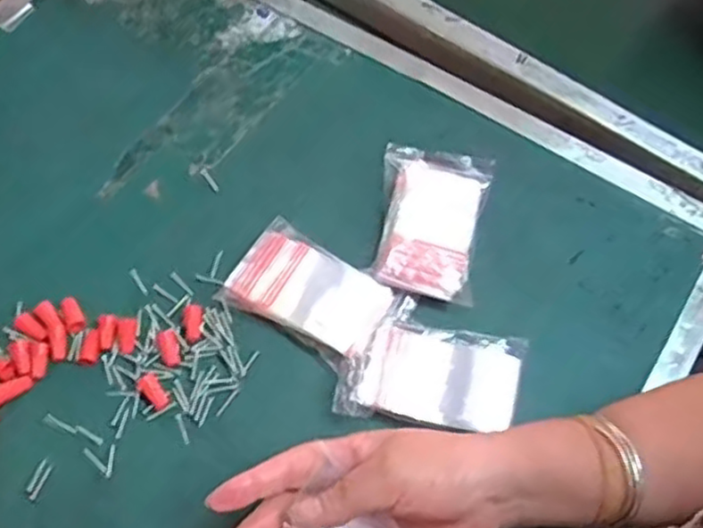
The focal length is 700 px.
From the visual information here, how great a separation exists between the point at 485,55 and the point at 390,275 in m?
0.21

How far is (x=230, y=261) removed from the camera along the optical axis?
484 mm

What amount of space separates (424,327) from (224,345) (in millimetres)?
130

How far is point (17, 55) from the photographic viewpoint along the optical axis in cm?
56.2

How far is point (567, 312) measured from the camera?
46.7 centimetres

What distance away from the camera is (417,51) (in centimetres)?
57.6

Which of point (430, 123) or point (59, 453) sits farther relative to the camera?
point (430, 123)

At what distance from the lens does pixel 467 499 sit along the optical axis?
0.35 m

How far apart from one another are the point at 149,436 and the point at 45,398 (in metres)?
0.07

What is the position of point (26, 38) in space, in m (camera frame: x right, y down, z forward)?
(-0.266, -0.184, 0.572)

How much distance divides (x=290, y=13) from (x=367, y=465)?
0.39 meters

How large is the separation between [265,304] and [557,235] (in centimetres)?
20.9

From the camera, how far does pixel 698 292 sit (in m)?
0.47

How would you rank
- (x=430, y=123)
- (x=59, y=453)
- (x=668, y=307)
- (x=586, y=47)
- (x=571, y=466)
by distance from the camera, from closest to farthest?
1. (x=571, y=466)
2. (x=59, y=453)
3. (x=668, y=307)
4. (x=430, y=123)
5. (x=586, y=47)

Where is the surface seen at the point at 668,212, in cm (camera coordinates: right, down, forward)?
(22.6, -3.6, 49.7)

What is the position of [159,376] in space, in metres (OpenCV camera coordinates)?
(-0.123, 0.072, 0.446)

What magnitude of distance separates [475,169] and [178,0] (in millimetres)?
293

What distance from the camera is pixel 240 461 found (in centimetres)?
42.9

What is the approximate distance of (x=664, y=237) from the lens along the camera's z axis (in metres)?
0.49

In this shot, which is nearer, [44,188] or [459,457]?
[459,457]

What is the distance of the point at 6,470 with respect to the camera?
0.42 metres

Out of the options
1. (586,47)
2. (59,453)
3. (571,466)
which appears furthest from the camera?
(586,47)
